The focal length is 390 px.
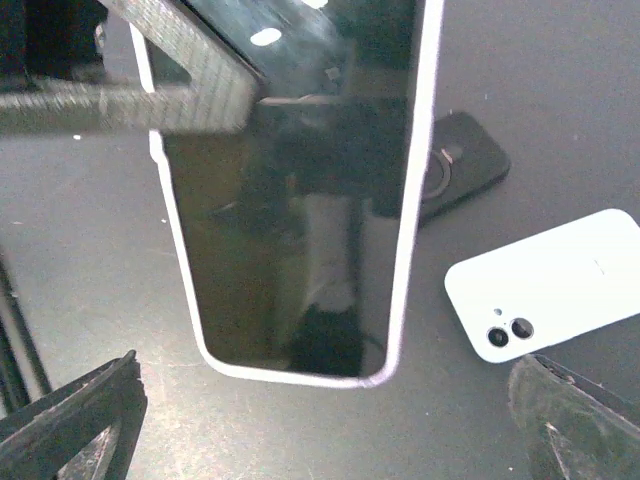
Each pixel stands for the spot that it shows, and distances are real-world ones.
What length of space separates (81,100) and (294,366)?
0.104 meters

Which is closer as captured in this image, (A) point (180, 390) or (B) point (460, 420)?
(B) point (460, 420)

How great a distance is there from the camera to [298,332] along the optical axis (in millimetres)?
134

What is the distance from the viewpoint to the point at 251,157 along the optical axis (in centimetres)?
11.1

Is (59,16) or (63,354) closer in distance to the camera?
(59,16)

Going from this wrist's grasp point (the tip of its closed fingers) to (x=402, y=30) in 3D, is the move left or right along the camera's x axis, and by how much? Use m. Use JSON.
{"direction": "right", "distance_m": 0.017}

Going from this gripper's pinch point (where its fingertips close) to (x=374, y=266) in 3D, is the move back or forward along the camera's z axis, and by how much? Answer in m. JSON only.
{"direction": "forward", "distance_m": 0.021}

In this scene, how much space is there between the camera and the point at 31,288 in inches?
13.63

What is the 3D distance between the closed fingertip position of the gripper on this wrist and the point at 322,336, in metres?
0.036

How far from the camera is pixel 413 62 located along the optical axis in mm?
91

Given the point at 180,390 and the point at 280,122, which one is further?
the point at 180,390

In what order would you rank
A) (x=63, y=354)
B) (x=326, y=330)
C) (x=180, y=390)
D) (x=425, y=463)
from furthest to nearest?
(x=63, y=354), (x=180, y=390), (x=425, y=463), (x=326, y=330)

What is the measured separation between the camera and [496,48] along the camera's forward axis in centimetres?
39.0

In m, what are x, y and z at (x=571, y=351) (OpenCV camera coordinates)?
(0.179, 0.077, 0.272)

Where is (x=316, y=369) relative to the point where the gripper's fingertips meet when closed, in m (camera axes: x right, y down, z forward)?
(-0.003, 0.012, 0.043)

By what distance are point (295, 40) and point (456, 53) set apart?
361 mm

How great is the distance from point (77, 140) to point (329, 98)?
0.409 m

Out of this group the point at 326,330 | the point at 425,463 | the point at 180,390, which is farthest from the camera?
the point at 180,390

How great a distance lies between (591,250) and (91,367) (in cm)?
39.6

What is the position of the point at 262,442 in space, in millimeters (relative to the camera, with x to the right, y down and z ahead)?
(-38, 141, 273)

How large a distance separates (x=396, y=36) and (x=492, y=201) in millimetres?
269

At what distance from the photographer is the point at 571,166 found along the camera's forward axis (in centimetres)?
32.8

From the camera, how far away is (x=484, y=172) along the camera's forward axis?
32.3 centimetres

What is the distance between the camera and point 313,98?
9.9cm

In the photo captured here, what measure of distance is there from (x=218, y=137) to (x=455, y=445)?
253 mm

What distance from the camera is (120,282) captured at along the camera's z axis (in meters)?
0.337

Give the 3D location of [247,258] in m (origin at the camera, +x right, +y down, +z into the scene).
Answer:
(-0.022, 0.005, 0.125)
